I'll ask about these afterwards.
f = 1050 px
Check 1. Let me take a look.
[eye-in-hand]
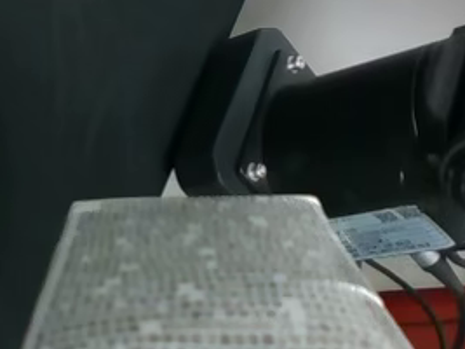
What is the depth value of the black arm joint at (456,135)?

37.4 cm

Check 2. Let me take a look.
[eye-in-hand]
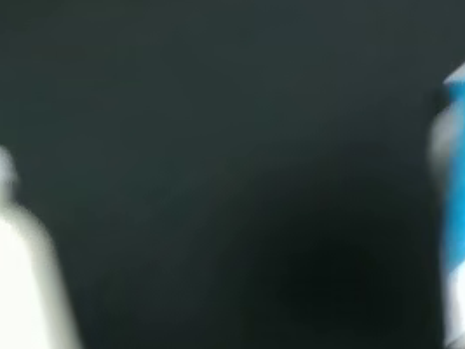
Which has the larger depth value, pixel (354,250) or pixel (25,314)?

Pixel (354,250)

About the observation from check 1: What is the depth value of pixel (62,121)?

42.0 cm

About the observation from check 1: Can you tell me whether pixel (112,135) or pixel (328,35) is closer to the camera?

Pixel (112,135)

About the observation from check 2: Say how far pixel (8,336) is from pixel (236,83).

23.2 cm

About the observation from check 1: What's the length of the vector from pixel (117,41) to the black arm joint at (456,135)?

15.2 cm

